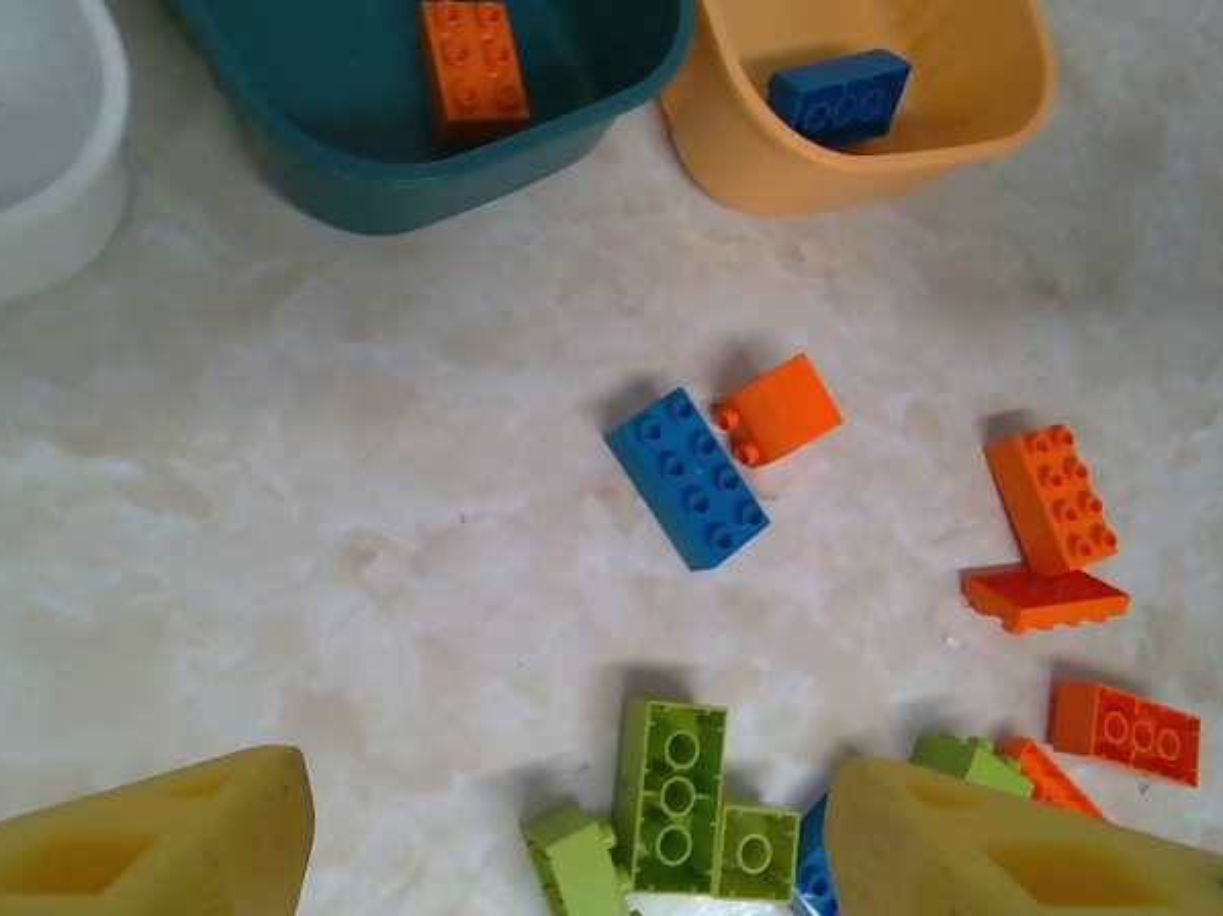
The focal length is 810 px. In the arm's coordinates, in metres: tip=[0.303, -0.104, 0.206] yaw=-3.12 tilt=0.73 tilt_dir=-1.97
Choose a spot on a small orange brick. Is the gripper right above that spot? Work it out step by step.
Small orange brick: at (780, 409)
Where the gripper would land: (374, 707)
Error right in the image ≈ 0.144 m
Error up in the image ≈ 0.112 m
Image right, in the arm's axes = (cos(yaw), sin(yaw)) = (cos(-3.12), sin(-3.12)) = (-1.000, -0.022)
Image up, in the arm's axes = (-sin(yaw), cos(yaw)) = (0.022, -1.000)
Move = error right × image right + error up × image up = 0.144 × (-1.000, -0.022) + 0.112 × (0.022, -1.000) = (-0.142, -0.115) m
Target = tip + move = (0.303, -0.104) + (-0.142, -0.115) = (0.161, -0.219) m
Distance to move = √((-0.142)² + (-0.115)²) = 0.183 m
Lined up (within 0.02 m)? 0.183 ≥ 0.02, so no
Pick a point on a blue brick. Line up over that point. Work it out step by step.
Blue brick: at (667, 450)
Where the gripper would land: (374, 707)
Error right in the image ≈ 0.099 m
Error up in the image ≈ 0.093 m
Image right, in the arm's axes = (cos(yaw), sin(yaw)) = (cos(-3.12), sin(-3.12)) = (-1.000, -0.022)
Image up, in the arm's axes = (-sin(yaw), cos(yaw)) = (0.022, -1.000)
Move = error right × image right + error up × image up = 0.099 × (-1.000, -0.022) + 0.093 × (0.022, -1.000) = (-0.097, -0.095) m
Target = tip + move = (0.303, -0.104) + (-0.097, -0.095) = (0.206, -0.199) m
Distance to move = √((-0.097)² + (-0.095)²) = 0.136 m
Lined up before the move (within 0.02 m)? 0.136 ≥ 0.02, so no
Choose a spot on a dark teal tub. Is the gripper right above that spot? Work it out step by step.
Dark teal tub: at (322, 76)
Where the gripper would land: (374, 707)
Error right in the image ≈ -0.033 m
Error up in the image ≈ 0.228 m
Image right, in the arm's axes = (cos(yaw), sin(yaw)) = (cos(-3.12), sin(-3.12)) = (-1.000, -0.022)
Image up, in the arm's axes = (-sin(yaw), cos(yaw)) = (0.022, -1.000)
Move = error right × image right + error up × image up = -0.033 × (-1.000, -0.022) + 0.228 × (0.022, -1.000) = (0.038, -0.227) m
Target = tip + move = (0.303, -0.104) + (0.038, -0.227) = (0.341, -0.331) m
Distance to move = √(0.038² + (-0.227)²) = 0.230 m
Lined up (within 0.02 m)? 0.230 ≥ 0.02, so no
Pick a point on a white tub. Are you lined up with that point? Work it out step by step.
White tub: at (27, 76)
Where the gripper would land: (374, 707)
Error right in the image ≈ -0.126 m
Error up in the image ≈ 0.204 m
Image right, in the arm's axes = (cos(yaw), sin(yaw)) = (cos(-3.12), sin(-3.12)) = (-1.000, -0.022)
Image up, in the arm's axes = (-sin(yaw), cos(yaw)) = (0.022, -1.000)
Move = error right × image right + error up × image up = -0.126 × (-1.000, -0.022) + 0.204 × (0.022, -1.000) = (0.130, -0.201) m
Target = tip + move = (0.303, -0.104) + (0.130, -0.201) = (0.433, -0.305) m
Distance to move = √(0.130² + (-0.201)²) = 0.239 m
Lined up (within 0.02 m)? 0.239 ≥ 0.02, so no
